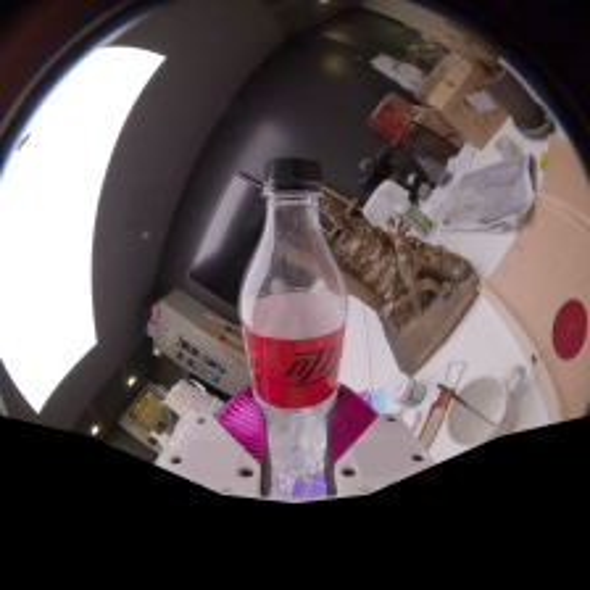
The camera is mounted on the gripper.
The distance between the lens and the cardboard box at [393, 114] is 138.4 cm.
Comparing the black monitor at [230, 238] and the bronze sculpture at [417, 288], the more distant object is the black monitor.
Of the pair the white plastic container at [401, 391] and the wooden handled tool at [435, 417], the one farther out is the white plastic container.
